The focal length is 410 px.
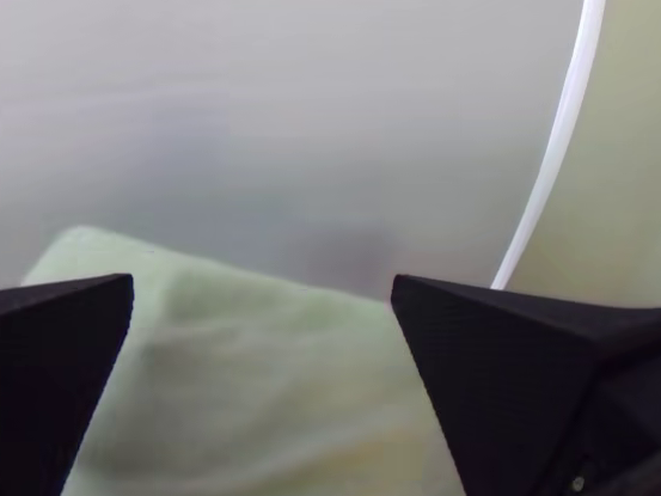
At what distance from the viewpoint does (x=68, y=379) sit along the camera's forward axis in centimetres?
6.6

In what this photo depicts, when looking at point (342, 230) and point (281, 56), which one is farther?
point (342, 230)

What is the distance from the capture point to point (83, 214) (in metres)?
0.30

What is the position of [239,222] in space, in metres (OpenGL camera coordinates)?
(-0.082, 0.022, -0.365)

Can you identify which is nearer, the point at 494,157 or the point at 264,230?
the point at 264,230

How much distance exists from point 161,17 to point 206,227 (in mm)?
187

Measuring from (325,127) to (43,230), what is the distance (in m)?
0.26

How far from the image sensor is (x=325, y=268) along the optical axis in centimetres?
44.4

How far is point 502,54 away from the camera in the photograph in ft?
1.16

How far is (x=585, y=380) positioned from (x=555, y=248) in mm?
666

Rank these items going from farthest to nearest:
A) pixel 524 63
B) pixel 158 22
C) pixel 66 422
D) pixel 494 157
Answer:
pixel 494 157
pixel 524 63
pixel 158 22
pixel 66 422

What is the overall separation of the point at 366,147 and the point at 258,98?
11.3cm

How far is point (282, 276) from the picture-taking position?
1.400ft

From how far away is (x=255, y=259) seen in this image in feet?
1.31

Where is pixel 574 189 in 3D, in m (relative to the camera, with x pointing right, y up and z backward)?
(0.377, 0.072, -0.546)

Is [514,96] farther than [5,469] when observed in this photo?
Yes

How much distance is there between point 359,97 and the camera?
0.33 m

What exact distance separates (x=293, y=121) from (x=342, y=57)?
0.07 m

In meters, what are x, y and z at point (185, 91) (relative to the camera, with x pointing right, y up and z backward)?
(-0.104, 0.113, -0.270)

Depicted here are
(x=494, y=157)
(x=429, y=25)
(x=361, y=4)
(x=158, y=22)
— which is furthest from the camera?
(x=494, y=157)

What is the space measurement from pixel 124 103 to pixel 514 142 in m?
0.41

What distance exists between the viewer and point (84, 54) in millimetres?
221

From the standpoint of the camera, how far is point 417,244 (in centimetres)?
47.7
